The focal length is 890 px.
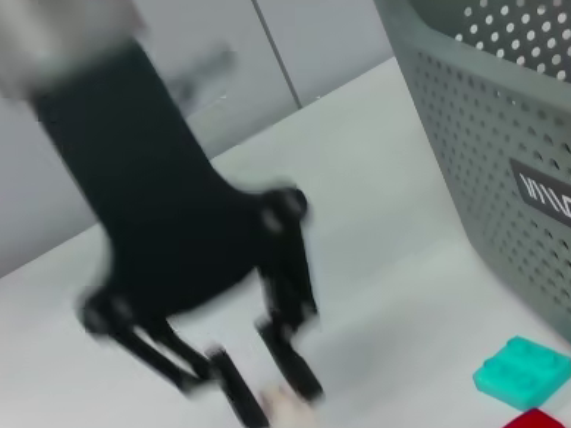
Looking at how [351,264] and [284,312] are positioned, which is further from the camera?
[351,264]

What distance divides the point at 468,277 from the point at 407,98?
24.3 cm

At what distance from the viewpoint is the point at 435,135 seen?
1.429ft

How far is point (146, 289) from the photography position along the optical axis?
35.1cm

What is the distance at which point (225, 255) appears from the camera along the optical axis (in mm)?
356

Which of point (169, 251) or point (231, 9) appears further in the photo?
point (231, 9)

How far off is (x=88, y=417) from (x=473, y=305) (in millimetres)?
228

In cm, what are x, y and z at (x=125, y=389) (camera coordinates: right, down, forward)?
(-9.4, 10.4, 52.1)

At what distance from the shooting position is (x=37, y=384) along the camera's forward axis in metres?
0.564

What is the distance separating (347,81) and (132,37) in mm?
464

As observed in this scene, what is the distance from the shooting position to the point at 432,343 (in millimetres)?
450

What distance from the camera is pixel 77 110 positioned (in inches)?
12.91

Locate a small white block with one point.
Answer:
[292, 418]

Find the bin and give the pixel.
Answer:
[549, 113]

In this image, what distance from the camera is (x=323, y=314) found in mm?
506

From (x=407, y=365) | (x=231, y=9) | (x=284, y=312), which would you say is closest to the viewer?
(x=284, y=312)

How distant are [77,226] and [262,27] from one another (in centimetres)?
23.0

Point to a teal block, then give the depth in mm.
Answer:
(523, 371), 400 mm

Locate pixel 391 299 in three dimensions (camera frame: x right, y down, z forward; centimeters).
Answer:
(5.8, 4.7, 49.3)

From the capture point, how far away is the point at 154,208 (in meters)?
0.344
